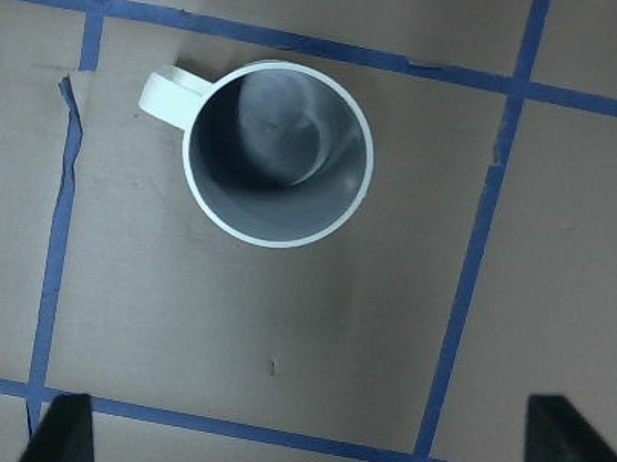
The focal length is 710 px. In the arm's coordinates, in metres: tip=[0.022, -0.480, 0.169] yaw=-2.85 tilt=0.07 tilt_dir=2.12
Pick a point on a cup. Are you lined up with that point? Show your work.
Cup: at (277, 135)
Going straight down, the gripper lands at: (267, 192)
Offset right in the picture ≈ 0.006 m
Offset up in the picture ≈ 0.030 m
Picture right, in the arm's axes = (cos(yaw), sin(yaw)) = (cos(-2.85), sin(-2.85)) = (-0.958, -0.287)
Picture up, in the arm's axes = (-sin(yaw), cos(yaw)) = (0.287, -0.958)
Move = offset right × picture right + offset up × picture up = 0.006 × (-0.958, -0.287) + 0.030 × (0.287, -0.958) = (0.003, -0.030) m
New position = tip + move = (0.022, -0.480) + (0.003, -0.030) = (0.025, -0.510) m
Distance to move = √(0.003² + (-0.030)²) = 0.030 m
Lined up (within 0.02 m)? 0.030 ≥ 0.02, so no
